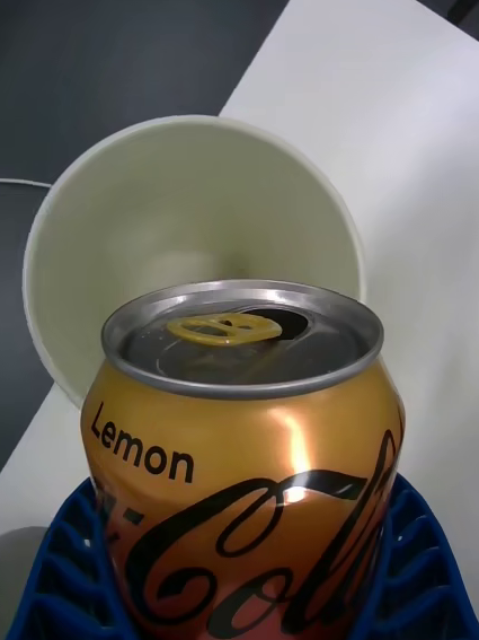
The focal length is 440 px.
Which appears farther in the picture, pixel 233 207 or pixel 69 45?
pixel 69 45

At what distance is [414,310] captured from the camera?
550 mm

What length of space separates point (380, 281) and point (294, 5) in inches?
15.18

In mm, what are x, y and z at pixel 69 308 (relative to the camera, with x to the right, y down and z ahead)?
(-113, -7, 295)

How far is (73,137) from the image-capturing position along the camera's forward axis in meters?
1.289

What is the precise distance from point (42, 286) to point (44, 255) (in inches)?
0.73

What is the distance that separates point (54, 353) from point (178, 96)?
4.301 ft

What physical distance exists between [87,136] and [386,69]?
3.181 feet

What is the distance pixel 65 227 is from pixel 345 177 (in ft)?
1.279

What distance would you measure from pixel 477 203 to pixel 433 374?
240mm

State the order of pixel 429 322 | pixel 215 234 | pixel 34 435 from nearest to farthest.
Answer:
1. pixel 215 234
2. pixel 34 435
3. pixel 429 322

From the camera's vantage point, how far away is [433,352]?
546 millimetres

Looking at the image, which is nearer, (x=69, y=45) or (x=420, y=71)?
(x=420, y=71)

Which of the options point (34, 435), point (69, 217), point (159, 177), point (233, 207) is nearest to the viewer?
point (69, 217)

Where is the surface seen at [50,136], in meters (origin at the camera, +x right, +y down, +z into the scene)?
(-0.543, -0.527, 1.279)

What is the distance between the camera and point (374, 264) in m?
0.550

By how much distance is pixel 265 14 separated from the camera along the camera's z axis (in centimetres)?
145.1

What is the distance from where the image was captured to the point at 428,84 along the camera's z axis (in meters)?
0.602

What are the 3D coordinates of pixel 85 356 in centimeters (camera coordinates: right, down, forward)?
(-10.1, 2.4, 29.1)

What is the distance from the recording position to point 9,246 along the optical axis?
1220 mm

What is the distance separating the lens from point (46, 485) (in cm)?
45.6

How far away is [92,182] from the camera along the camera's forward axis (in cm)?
28.8

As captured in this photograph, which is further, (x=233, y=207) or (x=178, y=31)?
(x=178, y=31)
